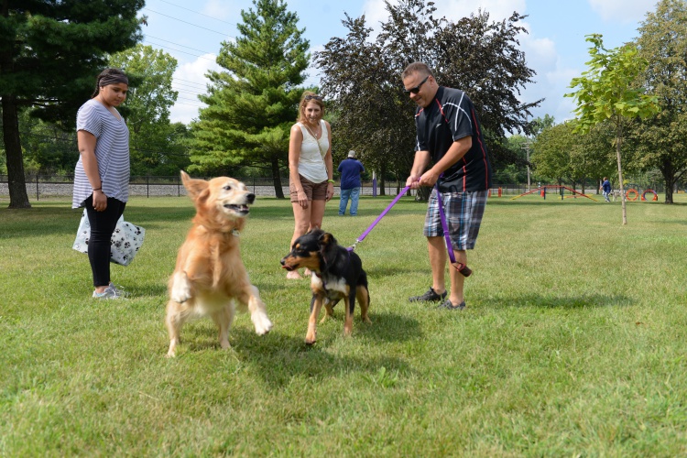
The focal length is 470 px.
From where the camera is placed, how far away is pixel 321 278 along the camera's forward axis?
4047 mm

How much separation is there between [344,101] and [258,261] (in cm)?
2443

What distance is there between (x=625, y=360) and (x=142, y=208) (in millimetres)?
23780

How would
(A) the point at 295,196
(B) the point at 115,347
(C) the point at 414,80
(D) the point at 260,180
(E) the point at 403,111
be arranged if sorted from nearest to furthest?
(B) the point at 115,347 < (C) the point at 414,80 < (A) the point at 295,196 < (E) the point at 403,111 < (D) the point at 260,180

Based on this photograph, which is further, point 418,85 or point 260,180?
point 260,180

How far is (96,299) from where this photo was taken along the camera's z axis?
201 inches

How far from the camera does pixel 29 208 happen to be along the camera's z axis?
19.6 m

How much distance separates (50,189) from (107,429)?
1833 inches

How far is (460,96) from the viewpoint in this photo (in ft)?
14.9

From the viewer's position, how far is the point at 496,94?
3011 centimetres

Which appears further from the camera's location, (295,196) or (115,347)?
(295,196)

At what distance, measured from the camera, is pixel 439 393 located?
288 centimetres

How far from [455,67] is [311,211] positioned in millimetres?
25305

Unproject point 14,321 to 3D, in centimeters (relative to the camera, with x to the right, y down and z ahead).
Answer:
(-303, 85, 432)

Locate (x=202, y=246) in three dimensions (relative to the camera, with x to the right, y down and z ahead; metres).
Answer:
(-0.99, 0.13, 3.29)

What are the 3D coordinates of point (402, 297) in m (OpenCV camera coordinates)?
(0.68, 0.79, 5.44)

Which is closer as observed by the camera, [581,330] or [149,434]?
[149,434]

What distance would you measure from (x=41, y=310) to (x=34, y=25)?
14008 mm

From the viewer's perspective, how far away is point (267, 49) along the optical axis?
37.0 meters

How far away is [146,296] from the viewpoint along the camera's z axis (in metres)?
5.40

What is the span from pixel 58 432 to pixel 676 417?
321 centimetres

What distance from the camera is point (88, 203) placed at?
4988 millimetres

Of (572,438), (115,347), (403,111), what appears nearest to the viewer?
(572,438)
